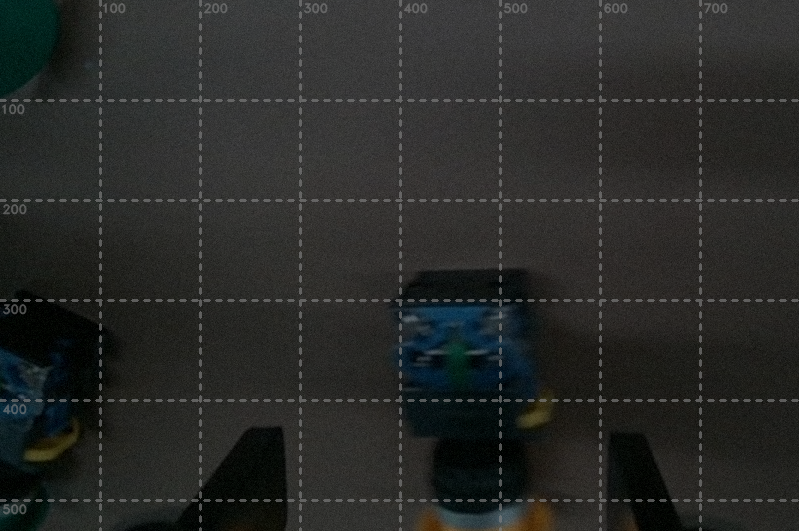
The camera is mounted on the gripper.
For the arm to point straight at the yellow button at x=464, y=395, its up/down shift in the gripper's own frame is 0.3 centimeters up.
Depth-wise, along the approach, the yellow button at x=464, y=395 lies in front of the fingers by 3.3 centimeters.
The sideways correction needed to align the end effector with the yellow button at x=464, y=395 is 0.2 centimeters to the right.
